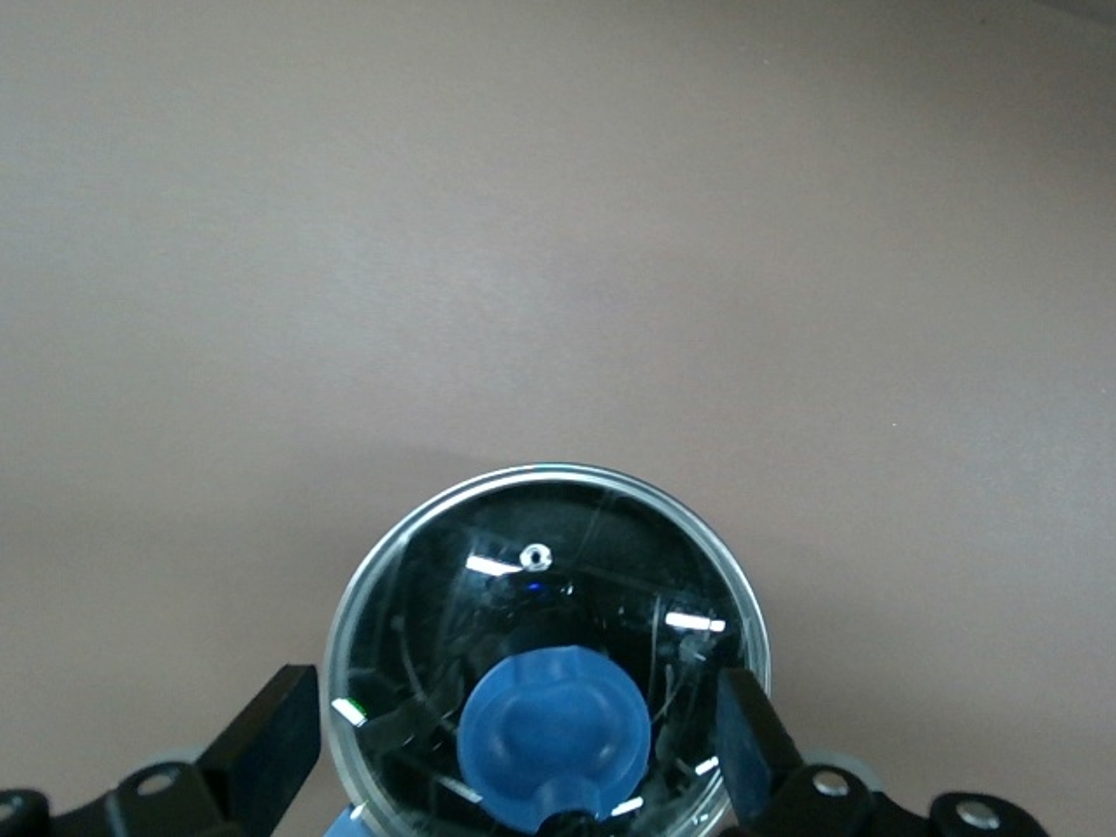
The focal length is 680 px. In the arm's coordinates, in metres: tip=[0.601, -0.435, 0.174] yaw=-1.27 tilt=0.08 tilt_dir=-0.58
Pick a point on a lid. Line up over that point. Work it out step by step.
Lid: pixel (551, 684)
Spot straight below the gripper: (521, 570)
Error right in the picture ~ 0.010 m
Error up in the picture ~ -0.023 m
Picture right, in the arm's axes = (cos(yaw), sin(yaw)) = (cos(-1.27), sin(-1.27)) = (0.296, -0.955)
Picture up, in the arm's axes = (-sin(yaw), cos(yaw)) = (0.955, 0.296)
Move = error right * picture right + error up * picture up = 0.010 * (0.296, -0.955) + (-0.023) * (0.955, 0.296) = (-0.019, -0.016) m
Goal = tip + move = (0.601, -0.435) + (-0.019, -0.016) = (0.582, -0.451) m
Distance to move = sqrt((-0.019)**2 + (-0.016)**2) = 0.025 m
Lined up to begin with (within 0.02 m)? 0.025 >= 0.02, so no
